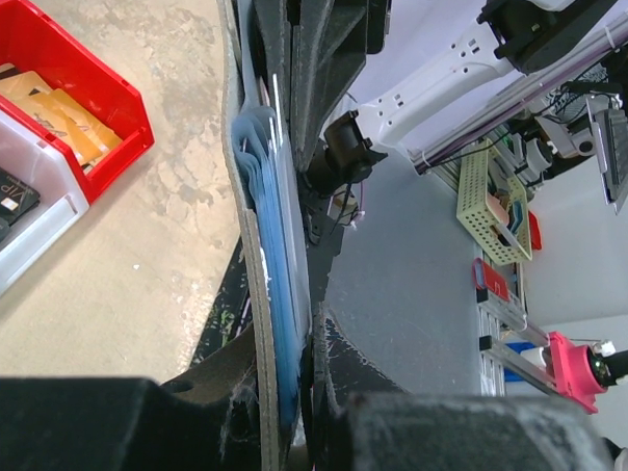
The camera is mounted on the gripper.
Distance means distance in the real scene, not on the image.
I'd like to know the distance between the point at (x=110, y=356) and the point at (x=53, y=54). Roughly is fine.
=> ~32 cm.
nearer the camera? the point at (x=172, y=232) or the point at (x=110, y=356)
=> The point at (x=110, y=356).
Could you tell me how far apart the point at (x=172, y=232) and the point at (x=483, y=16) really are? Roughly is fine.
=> ~44 cm.
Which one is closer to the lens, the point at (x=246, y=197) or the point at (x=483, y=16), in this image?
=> The point at (x=246, y=197).
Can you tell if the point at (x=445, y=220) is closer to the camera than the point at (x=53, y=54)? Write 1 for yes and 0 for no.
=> 0
